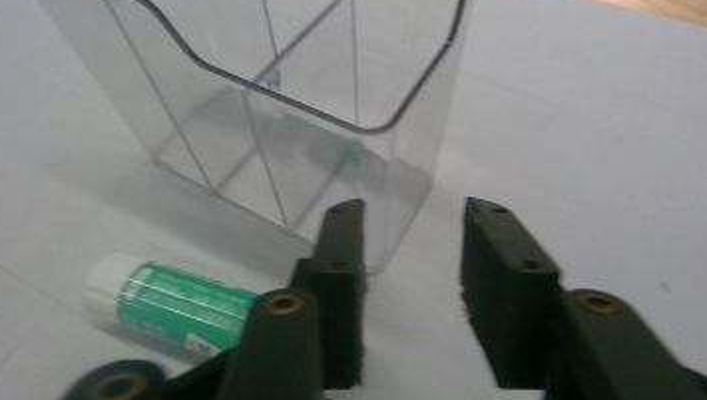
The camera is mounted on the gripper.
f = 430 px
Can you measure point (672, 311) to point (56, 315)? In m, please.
~0.242 m.

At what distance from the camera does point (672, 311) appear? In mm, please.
~163 mm.

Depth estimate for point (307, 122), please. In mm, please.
~114 mm.

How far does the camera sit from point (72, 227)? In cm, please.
~19.3 cm.

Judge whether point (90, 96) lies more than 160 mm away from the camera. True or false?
True.

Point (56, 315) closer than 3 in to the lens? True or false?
False.

